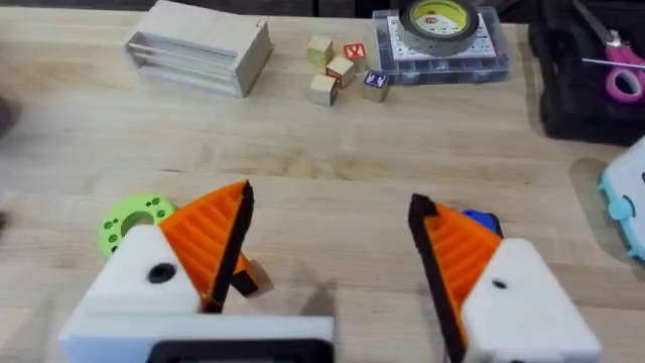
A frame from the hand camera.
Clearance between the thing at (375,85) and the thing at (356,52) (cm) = 3.1
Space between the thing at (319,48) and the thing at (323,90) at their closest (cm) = 4.9
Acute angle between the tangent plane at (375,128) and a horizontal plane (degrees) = 0
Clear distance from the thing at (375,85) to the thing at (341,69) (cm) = 2.4
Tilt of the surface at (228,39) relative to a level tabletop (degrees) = 1
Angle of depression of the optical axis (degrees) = 61
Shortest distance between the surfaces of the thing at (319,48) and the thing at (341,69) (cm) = 2.1
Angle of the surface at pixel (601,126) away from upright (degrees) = 2
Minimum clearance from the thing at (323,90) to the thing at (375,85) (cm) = 3.4
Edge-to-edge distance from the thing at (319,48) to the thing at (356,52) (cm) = 1.8
